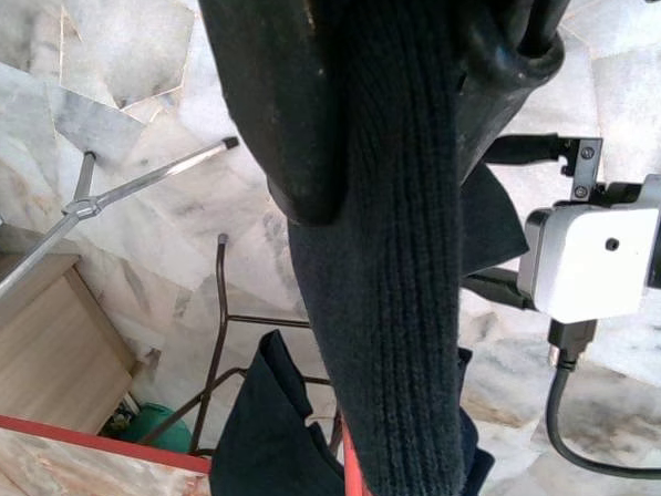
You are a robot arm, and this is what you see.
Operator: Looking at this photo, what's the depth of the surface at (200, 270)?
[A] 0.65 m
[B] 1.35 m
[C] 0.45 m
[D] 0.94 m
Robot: [B] 1.35 m
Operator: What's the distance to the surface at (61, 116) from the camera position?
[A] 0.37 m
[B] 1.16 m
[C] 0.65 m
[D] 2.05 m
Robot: [B] 1.16 m
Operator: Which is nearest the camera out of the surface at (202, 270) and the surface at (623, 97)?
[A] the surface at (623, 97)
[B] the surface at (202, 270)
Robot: [A] the surface at (623, 97)
